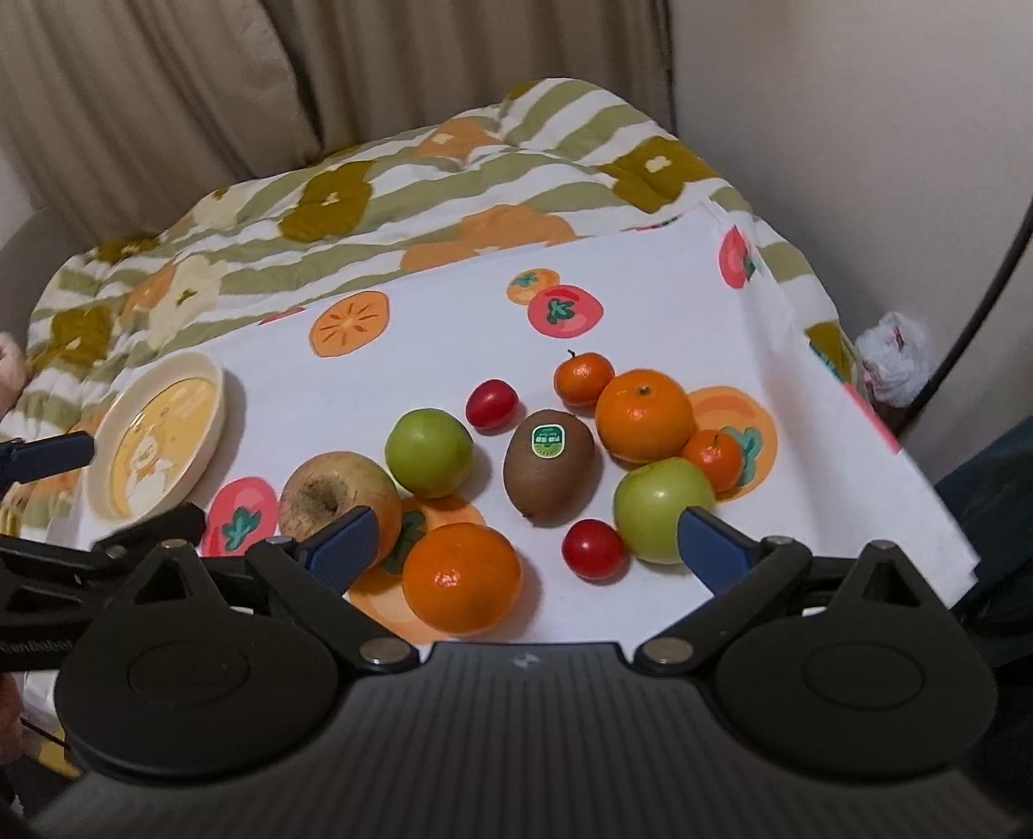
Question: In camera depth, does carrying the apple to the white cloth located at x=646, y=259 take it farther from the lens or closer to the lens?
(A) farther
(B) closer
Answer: A

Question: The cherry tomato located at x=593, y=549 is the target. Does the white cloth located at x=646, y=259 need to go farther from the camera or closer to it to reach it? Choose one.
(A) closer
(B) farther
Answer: A

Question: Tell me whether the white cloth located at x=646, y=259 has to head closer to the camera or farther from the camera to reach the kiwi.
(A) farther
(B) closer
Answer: B

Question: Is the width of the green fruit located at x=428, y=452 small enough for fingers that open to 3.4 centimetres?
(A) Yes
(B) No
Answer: B

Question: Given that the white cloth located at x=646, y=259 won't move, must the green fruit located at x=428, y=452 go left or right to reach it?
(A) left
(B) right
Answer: B

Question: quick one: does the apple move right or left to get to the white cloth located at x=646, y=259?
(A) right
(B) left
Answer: A

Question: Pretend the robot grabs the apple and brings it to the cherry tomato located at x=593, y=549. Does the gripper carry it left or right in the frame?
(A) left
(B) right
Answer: B

